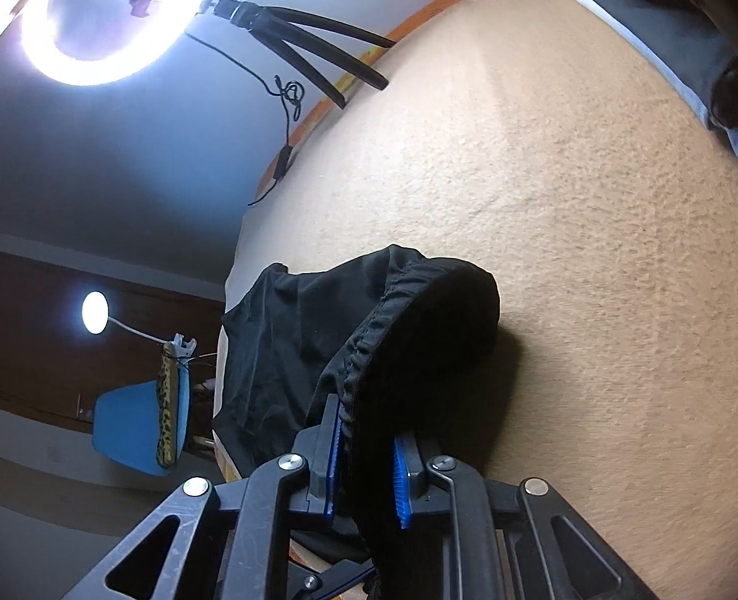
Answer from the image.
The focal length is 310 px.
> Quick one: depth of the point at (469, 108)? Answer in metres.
0.167 m
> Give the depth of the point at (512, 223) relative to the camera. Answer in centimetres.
13.2 cm
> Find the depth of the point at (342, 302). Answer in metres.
0.213 m
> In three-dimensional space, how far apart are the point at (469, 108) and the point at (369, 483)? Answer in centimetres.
21.4 cm
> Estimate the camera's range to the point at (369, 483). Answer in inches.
3.7 in
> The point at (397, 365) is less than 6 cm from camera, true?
no
